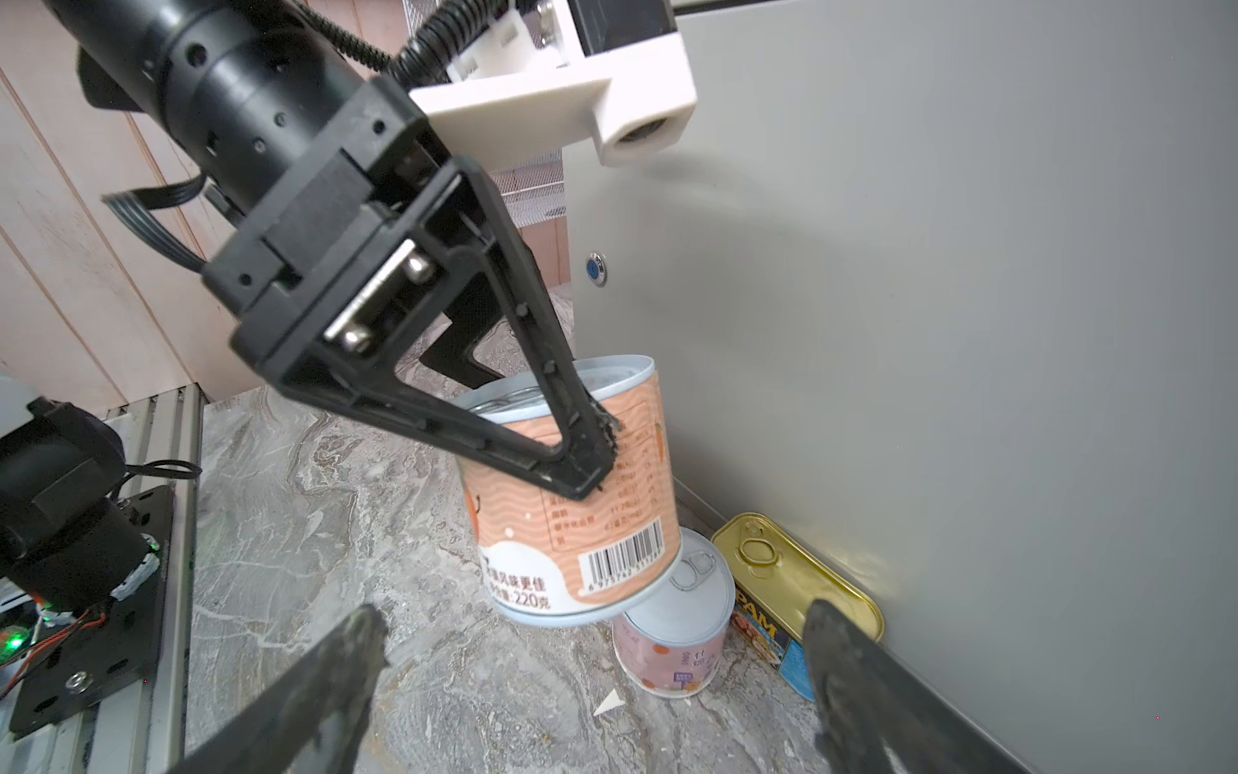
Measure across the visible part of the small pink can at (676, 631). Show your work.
Real size ≈ 8.9 cm
Opposite edges: (637, 684), (727, 564)
Size in pixels = √((727 − 637)² + (684 − 564)²) = 150 px
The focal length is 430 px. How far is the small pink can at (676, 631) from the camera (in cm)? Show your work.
Distance = focal length × real size ÷ size in pixels = 430 × 8.9 ÷ 150 = 25.5 cm
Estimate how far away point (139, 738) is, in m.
0.27
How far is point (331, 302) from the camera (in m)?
0.09
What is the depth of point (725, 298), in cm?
27.3
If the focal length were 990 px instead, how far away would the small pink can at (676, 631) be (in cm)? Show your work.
Distance = focal length × real size ÷ size in pixels = 990 × 8.9 ÷ 150 = 58.7 cm
